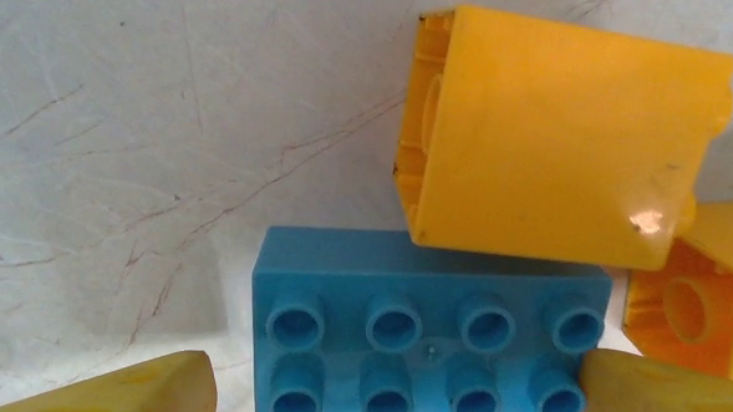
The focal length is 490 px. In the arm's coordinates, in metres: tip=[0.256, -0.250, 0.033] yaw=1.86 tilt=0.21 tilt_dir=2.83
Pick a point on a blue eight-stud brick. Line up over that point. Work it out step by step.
Blue eight-stud brick: at (429, 347)
Where the gripper would land: (395, 378)
Gap right in the image ≈ 0.006 m
Gap up in the image ≈ 0.009 m
Image right, in the arm's axes = (cos(yaw), sin(yaw)) = (cos(1.86), sin(1.86)) = (-0.285, 0.958)
Image up, in the arm's axes = (-sin(yaw), cos(yaw)) = (-0.958, -0.285)
Move = gap right × image right + gap up × image up = 0.006 × (-0.285, 0.958) + 0.009 × (-0.958, -0.285) = (-0.010, 0.003) m
New position = tip + move = (0.256, -0.250) + (-0.010, 0.003) = (0.246, -0.247) m
Length of the move = √((-0.010)² + 0.003²) = 0.010 m
Lined up already (within 0.02 m)? 0.010 < 0.02, so yes
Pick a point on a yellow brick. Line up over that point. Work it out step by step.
Yellow brick: at (566, 154)
Where the gripper would land: (395, 378)
Gap right in the image ≈ 0.021 m
Gap up in the image ≈ 0.046 m
Image right, in the arm's axes = (cos(yaw), sin(yaw)) = (cos(1.86), sin(1.86)) = (-0.285, 0.958)
Image up, in the arm's axes = (-sin(yaw), cos(yaw)) = (-0.958, -0.285)
Move = gap right × image right + gap up × image up = 0.021 × (-0.285, 0.958) + 0.046 × (-0.958, -0.285) = (-0.050, 0.007) m
New position = tip + move = (0.256, -0.250) + (-0.050, 0.007) = (0.206, -0.243) m
Length of the move = √((-0.050)² + 0.007²) = 0.050 m
Lined up already (within 0.02 m)? 0.050 ≥ 0.02, so no
